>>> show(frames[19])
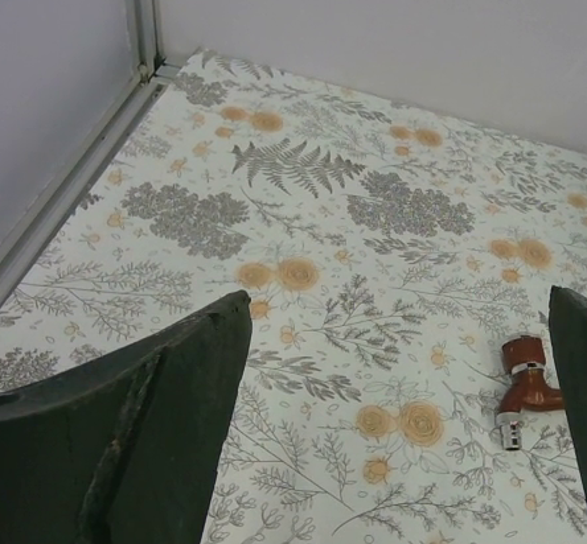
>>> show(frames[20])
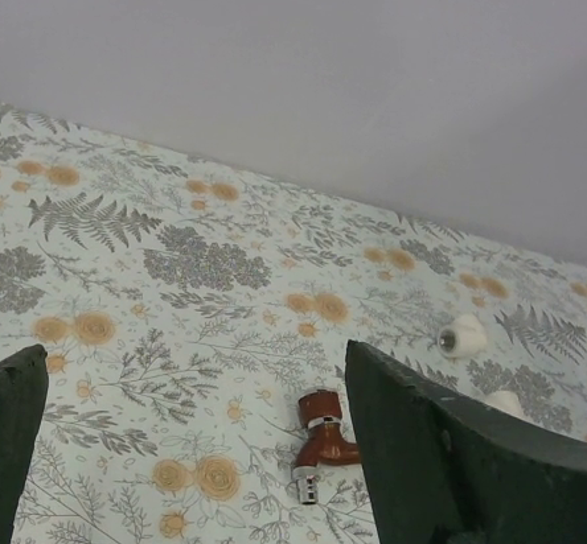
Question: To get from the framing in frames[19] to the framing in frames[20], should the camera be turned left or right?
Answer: right

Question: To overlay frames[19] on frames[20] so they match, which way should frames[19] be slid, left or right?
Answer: left

